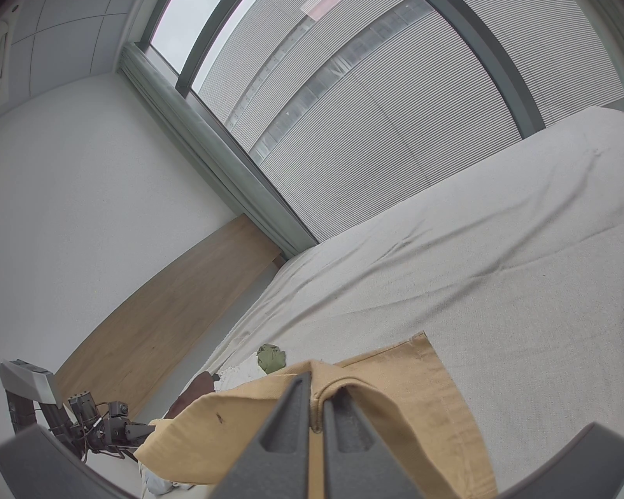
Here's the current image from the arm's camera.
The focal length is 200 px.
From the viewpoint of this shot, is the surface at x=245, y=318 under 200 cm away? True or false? True.
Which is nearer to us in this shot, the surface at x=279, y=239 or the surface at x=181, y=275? The surface at x=181, y=275.
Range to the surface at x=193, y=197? 124.9 cm.
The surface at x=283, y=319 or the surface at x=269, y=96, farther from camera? The surface at x=269, y=96.
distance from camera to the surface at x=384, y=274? 47.8 cm.
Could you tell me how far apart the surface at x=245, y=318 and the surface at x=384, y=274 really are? 75.2 cm.
